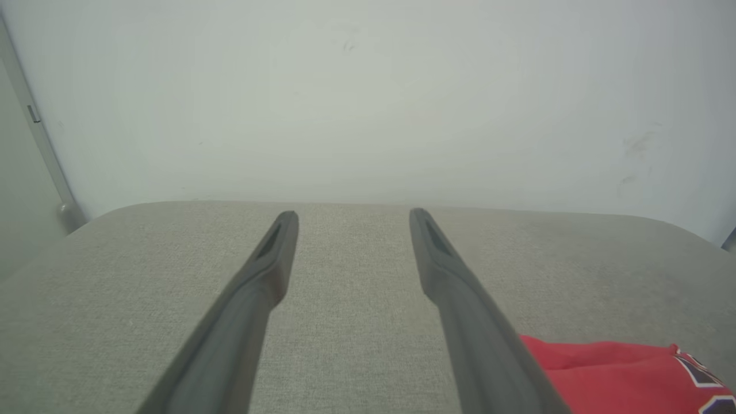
Which of these two is further from the camera: pixel 627,391, pixel 635,134? -> pixel 635,134
Work out how far pixel 60,89 is from the camera's viewpoint. [cm] -> 55.2 cm
Tell me the distance between the camera and pixel 581,45. [cm] -> 57.2 cm
Which of pixel 466,233 and pixel 645,33 is at the front, depth-wise? -> pixel 466,233
